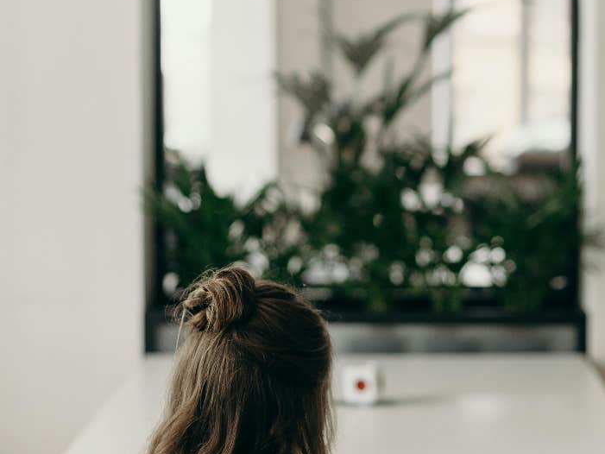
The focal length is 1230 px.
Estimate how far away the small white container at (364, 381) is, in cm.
262.5
